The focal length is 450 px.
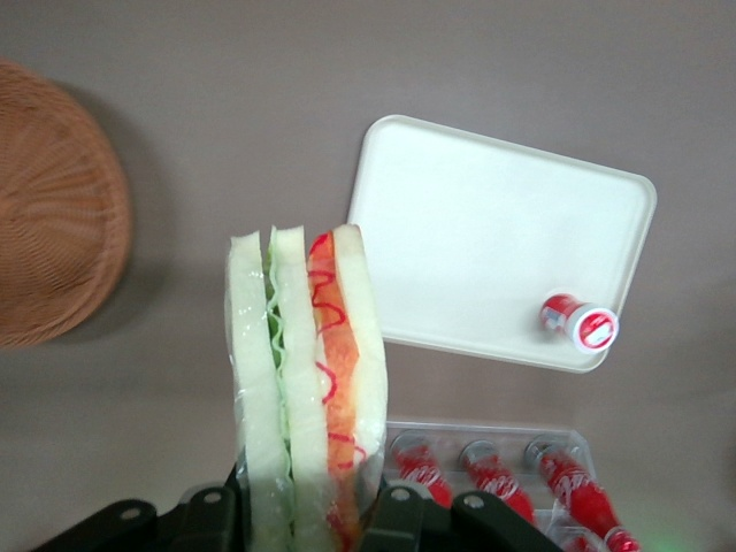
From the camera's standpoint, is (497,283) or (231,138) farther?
(497,283)

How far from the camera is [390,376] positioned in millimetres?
579

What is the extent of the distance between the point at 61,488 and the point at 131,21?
563mm

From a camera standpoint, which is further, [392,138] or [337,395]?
[392,138]

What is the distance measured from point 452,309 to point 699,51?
0.430m

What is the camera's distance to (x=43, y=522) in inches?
22.35

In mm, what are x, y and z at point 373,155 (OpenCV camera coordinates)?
(2, -147, 521)

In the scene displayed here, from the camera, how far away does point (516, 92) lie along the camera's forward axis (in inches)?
20.71

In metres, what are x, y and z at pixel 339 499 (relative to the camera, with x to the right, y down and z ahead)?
(-0.008, 0.055, 0.113)

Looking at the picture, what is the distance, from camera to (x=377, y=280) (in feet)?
1.805

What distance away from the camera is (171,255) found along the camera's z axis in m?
0.521

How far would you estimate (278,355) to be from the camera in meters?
0.126

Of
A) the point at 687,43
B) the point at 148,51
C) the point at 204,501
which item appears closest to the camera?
the point at 204,501

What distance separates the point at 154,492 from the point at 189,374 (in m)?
0.171

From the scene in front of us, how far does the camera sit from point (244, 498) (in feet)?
0.394

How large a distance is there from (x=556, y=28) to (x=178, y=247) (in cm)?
50.9

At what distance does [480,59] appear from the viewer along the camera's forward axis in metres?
0.515

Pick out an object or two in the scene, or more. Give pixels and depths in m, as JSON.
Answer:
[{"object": "sandwich", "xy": [305, 390], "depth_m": 0.120}, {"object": "basket", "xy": [52, 219], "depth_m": 0.484}, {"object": "tray", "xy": [483, 230], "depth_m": 0.551}]
